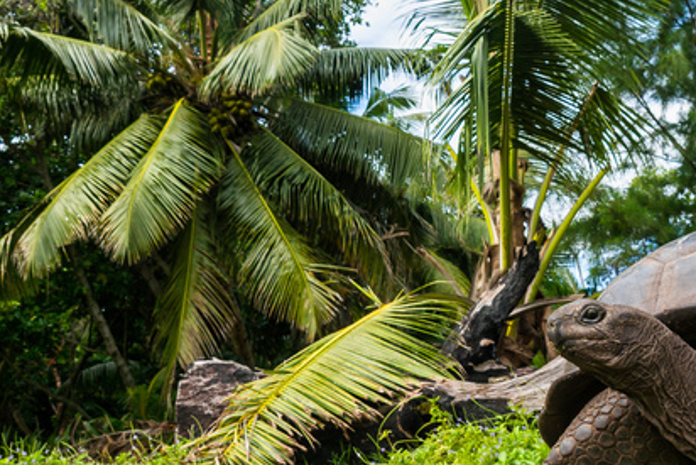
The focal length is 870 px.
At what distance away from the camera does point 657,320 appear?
2.53 meters

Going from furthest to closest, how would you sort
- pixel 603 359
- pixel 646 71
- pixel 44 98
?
pixel 44 98 > pixel 646 71 > pixel 603 359

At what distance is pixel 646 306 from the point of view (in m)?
2.80

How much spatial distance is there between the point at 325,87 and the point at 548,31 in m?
5.64

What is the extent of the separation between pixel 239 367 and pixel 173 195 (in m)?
2.60

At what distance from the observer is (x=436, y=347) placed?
23.9 feet

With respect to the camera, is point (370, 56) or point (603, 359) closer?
point (603, 359)

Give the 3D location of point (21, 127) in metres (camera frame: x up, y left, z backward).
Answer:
(1.39, 4.26, -11.84)

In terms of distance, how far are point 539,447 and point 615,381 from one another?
138 inches

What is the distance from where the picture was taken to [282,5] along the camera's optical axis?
38.4 feet

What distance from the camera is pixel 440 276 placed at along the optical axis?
480 inches

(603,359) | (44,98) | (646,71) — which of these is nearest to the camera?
(603,359)

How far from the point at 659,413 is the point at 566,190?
246 inches

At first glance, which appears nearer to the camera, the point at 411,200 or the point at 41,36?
the point at 41,36

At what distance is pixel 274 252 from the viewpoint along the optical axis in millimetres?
9738

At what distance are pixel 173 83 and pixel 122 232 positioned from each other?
10.9 ft

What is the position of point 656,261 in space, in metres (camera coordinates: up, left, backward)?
(-0.11, -1.14, -3.14)

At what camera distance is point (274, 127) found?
1183 cm

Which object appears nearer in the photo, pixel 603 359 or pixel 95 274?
pixel 603 359

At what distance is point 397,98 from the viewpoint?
12947mm

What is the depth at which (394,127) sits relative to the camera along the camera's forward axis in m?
11.4

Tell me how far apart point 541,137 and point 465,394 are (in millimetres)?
2277

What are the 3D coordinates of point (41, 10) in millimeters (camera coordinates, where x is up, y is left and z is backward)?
(3104, 4256, -12435)
